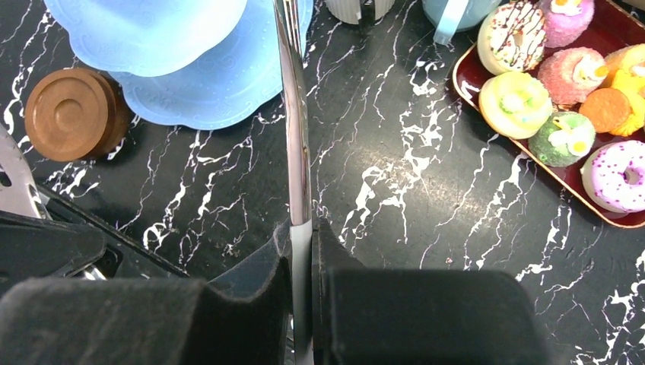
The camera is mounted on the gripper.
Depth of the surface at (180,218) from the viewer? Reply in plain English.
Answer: About 39.4 cm from the camera.
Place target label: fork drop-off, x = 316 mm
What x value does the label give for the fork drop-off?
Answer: 316 mm
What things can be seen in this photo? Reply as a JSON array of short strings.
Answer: ["light blue scalloped plates", "fork held upright in the gripper", "brown round lid or disc-shaped object", "tray of toy-like donuts and sweets", "light blue mug", "ribbed whitish object", "black marble-patterned surface", "dark gripper jaws"]
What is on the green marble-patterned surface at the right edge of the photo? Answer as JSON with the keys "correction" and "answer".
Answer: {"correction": "The marble-patterned surface is black with white veins, not green.", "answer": "A tray of colourful donuts and sweets"}
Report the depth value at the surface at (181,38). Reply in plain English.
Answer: Depth: 27.2 cm.
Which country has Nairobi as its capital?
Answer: Nairobi is the capital of Kenya.
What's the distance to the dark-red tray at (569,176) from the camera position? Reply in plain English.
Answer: About 33.7 cm.
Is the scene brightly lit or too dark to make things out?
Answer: Brightly lit
